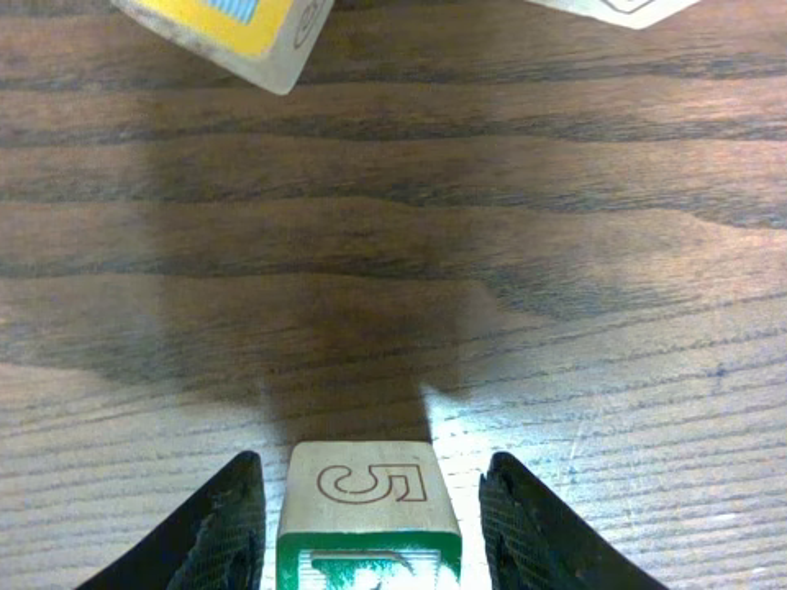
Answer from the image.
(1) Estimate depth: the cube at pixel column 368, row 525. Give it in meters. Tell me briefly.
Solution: Roughly 0.086 metres.
